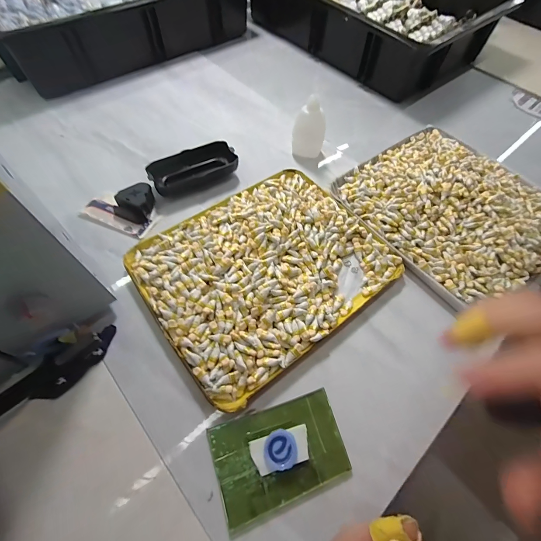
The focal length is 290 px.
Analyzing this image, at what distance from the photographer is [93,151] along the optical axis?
41.1 centimetres

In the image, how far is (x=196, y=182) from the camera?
37.9 cm

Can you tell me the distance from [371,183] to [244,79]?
0.322m

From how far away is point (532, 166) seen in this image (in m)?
0.474

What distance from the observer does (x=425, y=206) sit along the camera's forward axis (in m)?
0.348

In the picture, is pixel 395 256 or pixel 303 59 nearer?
pixel 395 256

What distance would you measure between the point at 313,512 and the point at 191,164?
38.2 centimetres

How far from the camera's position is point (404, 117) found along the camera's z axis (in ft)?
1.524

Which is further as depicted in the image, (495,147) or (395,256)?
(495,147)

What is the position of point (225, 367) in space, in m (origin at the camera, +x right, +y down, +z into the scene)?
(-0.039, 0.085, 0.252)

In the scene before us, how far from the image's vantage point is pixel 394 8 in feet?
1.877

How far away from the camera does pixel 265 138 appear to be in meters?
0.444

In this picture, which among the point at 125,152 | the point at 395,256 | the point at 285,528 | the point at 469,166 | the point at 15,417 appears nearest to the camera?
the point at 285,528

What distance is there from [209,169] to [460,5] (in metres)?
0.626

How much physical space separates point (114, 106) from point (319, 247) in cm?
40.5

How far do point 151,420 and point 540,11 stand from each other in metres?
1.065

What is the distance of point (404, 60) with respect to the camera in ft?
1.438

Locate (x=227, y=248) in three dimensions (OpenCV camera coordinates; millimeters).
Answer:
(-46, -23, 309)

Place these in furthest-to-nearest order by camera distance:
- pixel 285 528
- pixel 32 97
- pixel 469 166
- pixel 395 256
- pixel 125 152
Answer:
pixel 32 97 → pixel 125 152 → pixel 469 166 → pixel 395 256 → pixel 285 528

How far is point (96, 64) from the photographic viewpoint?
486 millimetres

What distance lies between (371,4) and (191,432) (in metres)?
0.816

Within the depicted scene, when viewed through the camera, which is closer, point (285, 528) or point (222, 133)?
point (285, 528)

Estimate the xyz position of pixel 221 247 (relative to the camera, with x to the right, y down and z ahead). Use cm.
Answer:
(-5.1, -2.5, 30.7)
